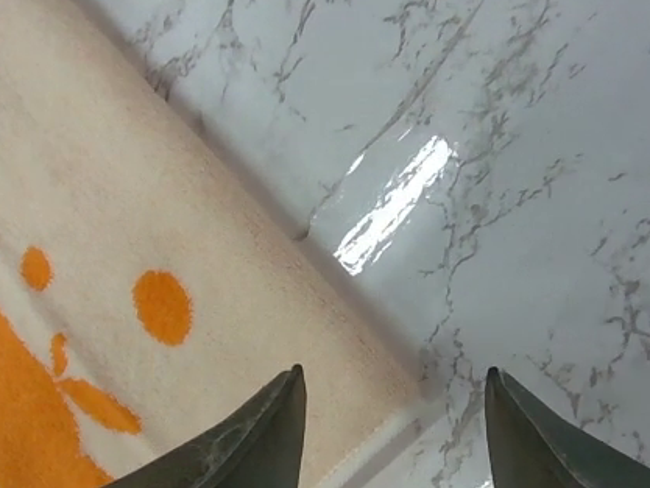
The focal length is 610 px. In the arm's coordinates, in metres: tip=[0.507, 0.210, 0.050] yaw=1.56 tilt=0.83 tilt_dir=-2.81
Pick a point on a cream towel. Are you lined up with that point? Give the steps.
Cream towel: at (103, 295)
Where the gripper would land if lowered straight down: (433, 365)
Error right in the picture: about -0.128 m
Error up in the picture: about 0.018 m
Picture right, in the arm's axes = (cos(yaw), sin(yaw)) = (cos(1.56), sin(1.56)) = (0.011, 1.000)
Picture up, in the arm's axes = (-sin(yaw), cos(yaw)) = (-1.000, 0.011)
Move = error right * picture right + error up * picture up = -0.128 * (0.011, 1.000) + 0.018 * (-1.000, 0.011) = (-0.019, -0.128) m
Target = tip + move = (0.507, 0.210) + (-0.019, -0.128) = (0.488, 0.082) m
Distance to move = sqrt((-0.019)^2 + (-0.128)^2) = 0.129 m
Lined up (within 0.02 m)? 0.129 >= 0.02, so no
